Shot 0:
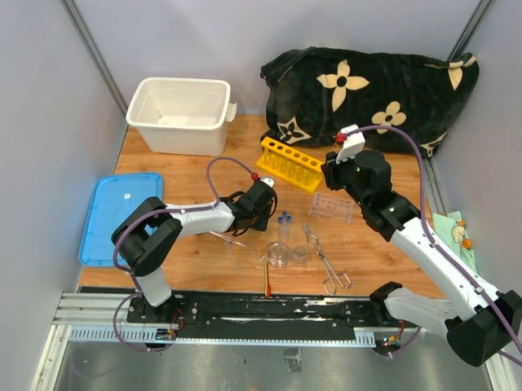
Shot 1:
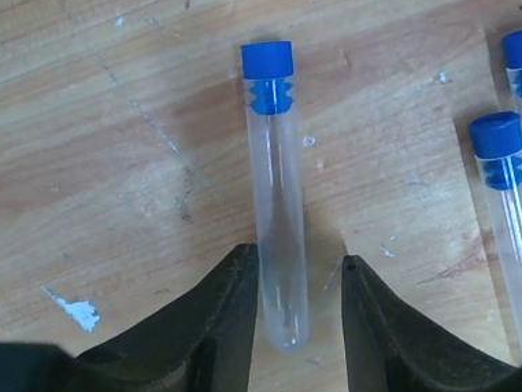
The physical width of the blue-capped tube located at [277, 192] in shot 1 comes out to 1.3cm.
